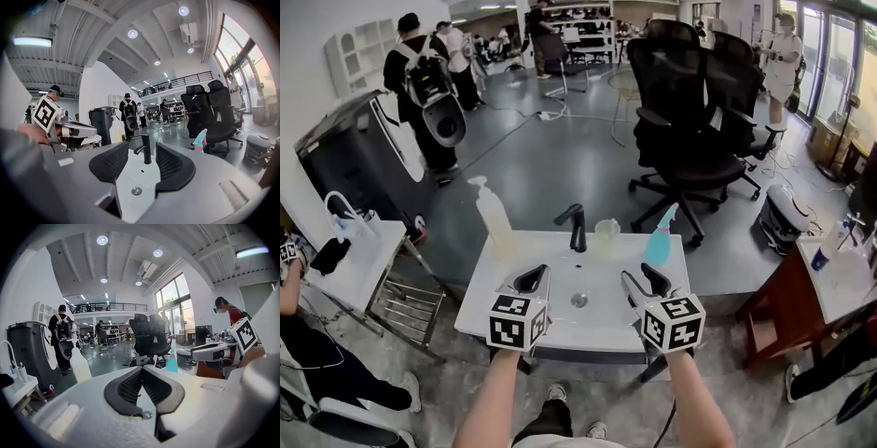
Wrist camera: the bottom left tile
[INFO] nearer to lens (the spot at (116, 314) / the spot at (101, 359)): The spot at (101, 359).
[INFO] farther from camera (the spot at (86, 288) vs the spot at (88, 296)): The spot at (88, 296).
[INFO] the spot at (186, 317) vs the spot at (159, 294) farther: The spot at (159, 294).
[INFO] point-to-point distance the spot at (101, 359)–the spot at (86, 308): 18 feet.
[INFO] depth to the spot at (86, 308): 15 feet.
